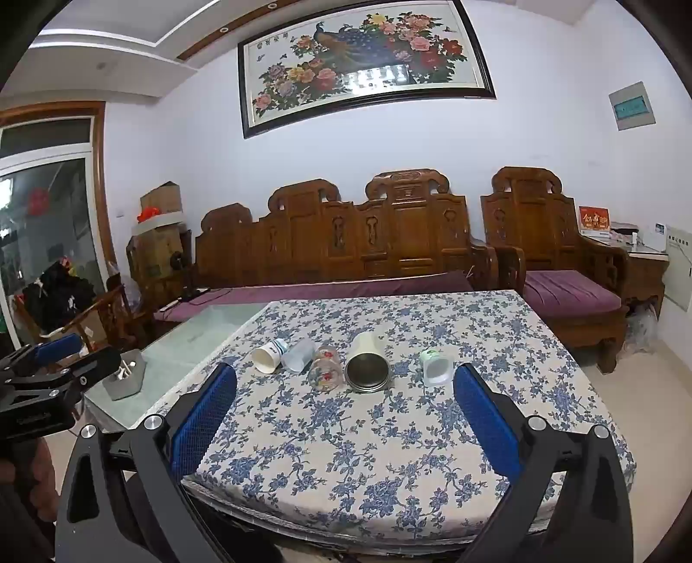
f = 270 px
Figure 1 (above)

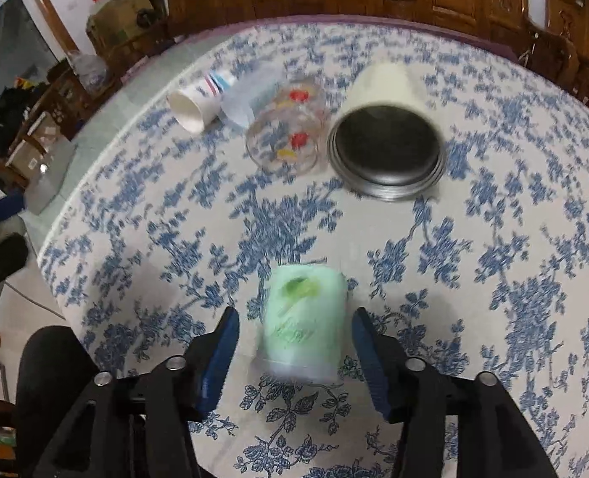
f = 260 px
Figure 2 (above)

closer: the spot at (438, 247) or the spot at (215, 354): The spot at (215, 354)
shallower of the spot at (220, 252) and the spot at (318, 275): The spot at (318, 275)
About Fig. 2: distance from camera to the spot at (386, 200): 210 millimetres
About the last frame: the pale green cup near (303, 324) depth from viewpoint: 125 millimetres
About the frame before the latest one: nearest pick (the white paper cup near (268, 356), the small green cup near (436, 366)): The small green cup
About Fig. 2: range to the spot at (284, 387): 156 millimetres
